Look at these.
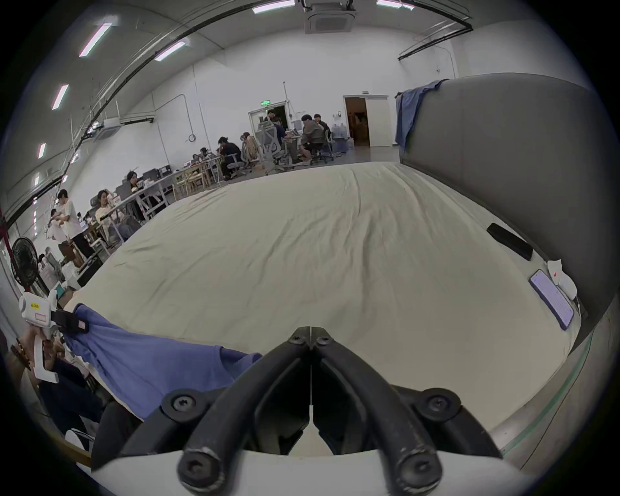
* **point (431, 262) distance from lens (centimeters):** 32.6
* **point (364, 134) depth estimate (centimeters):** 596.2
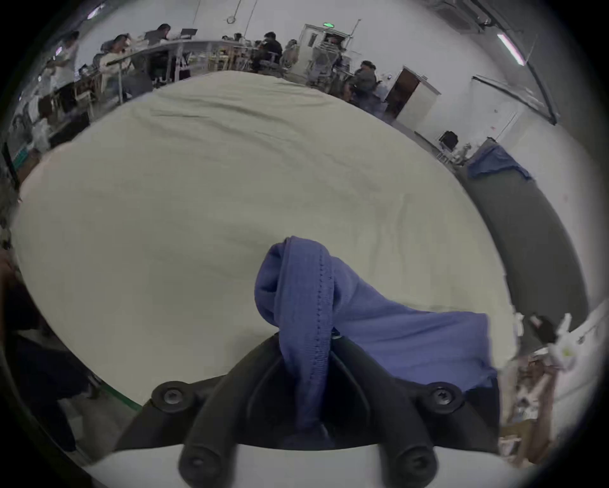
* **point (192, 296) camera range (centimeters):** 15.3
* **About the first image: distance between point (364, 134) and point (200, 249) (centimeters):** 736.2
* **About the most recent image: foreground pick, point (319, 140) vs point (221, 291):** point (221, 291)
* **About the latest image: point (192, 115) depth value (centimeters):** 31.5
